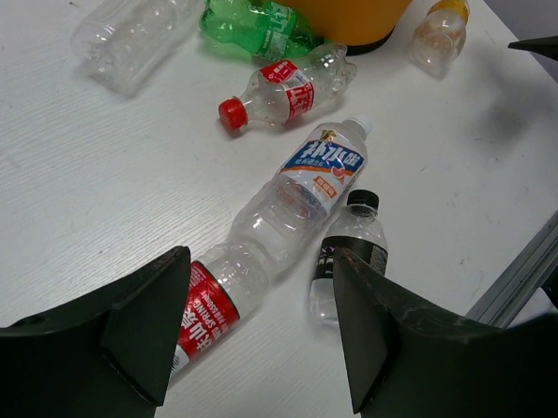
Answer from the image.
Identify whichever of the spot at (485, 168) and the spot at (64, 15) lies farther from the camera.
[a] the spot at (64, 15)
[b] the spot at (485, 168)
b
How much distance separates the camera from the spot at (387, 304)? No need to be exact.
3 inches.
distance from the spot at (486, 291) to the spot at (98, 103)?
[a] 11 inches
[b] 31 inches
[c] 52 inches
[d] 19 inches
d
